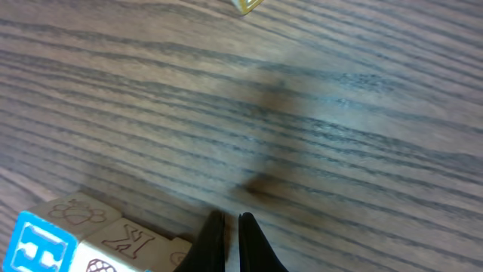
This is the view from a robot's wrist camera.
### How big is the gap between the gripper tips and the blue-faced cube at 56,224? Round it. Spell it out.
eight centimetres

